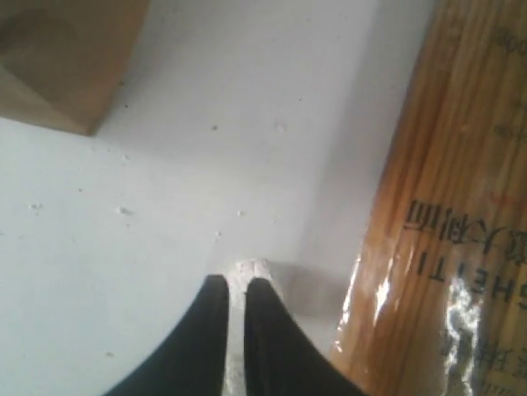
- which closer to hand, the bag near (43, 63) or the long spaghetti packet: the long spaghetti packet
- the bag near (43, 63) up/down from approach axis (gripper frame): 6.5 cm up
